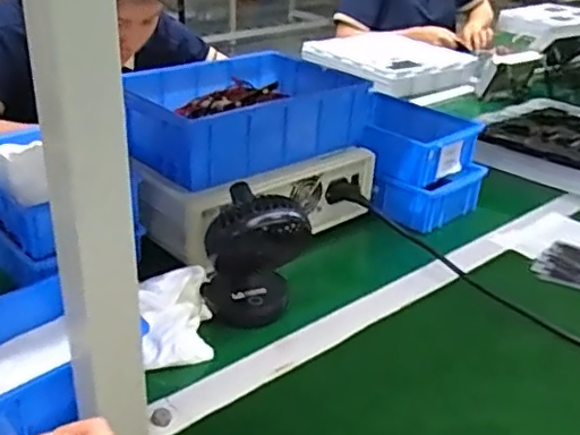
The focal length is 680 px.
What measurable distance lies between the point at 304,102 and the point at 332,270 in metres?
0.218

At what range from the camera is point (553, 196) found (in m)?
0.978

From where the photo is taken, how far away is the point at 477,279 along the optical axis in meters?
0.770

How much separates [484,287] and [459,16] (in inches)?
63.53

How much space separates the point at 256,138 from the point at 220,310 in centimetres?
20.3

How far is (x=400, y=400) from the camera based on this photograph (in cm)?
58.9

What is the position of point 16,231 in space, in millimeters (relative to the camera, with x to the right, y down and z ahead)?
(-284, 15, 693)

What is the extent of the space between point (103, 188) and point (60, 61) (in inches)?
3.42

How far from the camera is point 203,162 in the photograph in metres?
0.730

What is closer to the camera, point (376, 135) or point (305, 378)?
point (305, 378)

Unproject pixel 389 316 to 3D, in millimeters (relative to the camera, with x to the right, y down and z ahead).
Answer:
(101, 102, 695)

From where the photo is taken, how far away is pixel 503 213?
37.36 inches

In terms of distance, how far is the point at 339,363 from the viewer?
630 mm

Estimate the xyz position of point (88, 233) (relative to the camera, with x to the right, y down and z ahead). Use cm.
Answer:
(-12.8, 1.0, 42.6)

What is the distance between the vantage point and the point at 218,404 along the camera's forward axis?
570 mm

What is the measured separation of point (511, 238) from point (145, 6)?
0.671 m

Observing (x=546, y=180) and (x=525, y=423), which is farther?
(x=546, y=180)

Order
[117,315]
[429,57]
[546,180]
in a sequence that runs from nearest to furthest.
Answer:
[117,315], [546,180], [429,57]

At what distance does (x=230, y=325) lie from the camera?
68.1 cm

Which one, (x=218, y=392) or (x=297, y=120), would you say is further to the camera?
(x=297, y=120)

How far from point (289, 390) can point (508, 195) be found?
531 mm

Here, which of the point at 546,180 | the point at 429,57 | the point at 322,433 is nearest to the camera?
the point at 322,433

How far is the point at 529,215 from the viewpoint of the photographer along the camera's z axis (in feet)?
3.001
